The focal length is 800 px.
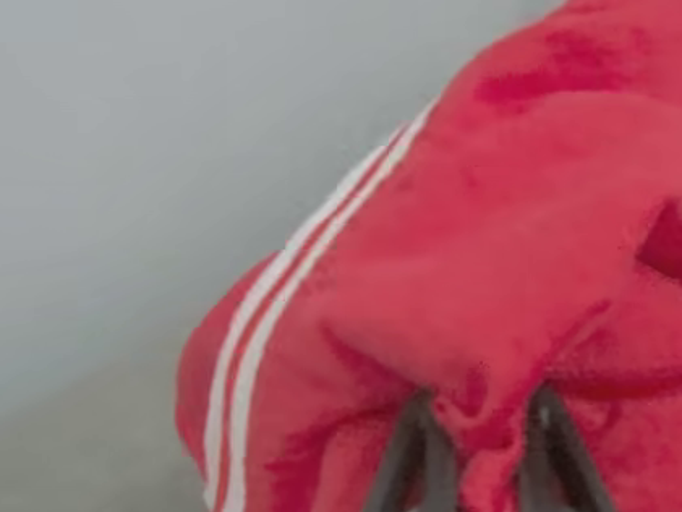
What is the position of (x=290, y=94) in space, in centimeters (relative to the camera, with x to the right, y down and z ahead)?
(-2.8, -9.1, 47.4)

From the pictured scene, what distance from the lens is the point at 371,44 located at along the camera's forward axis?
1.627 feet

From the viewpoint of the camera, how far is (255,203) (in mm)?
494

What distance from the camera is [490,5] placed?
21.49 inches

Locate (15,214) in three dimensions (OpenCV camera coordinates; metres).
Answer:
(-0.151, -0.018, 0.408)

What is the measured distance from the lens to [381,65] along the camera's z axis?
20.00 inches

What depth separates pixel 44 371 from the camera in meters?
0.455

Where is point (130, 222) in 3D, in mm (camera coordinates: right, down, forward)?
(-109, -16, 448)

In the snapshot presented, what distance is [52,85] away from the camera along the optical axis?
39.1cm

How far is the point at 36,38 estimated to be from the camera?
37.8 centimetres

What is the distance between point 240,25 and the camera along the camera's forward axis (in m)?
0.435

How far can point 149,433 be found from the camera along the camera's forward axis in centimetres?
34.3
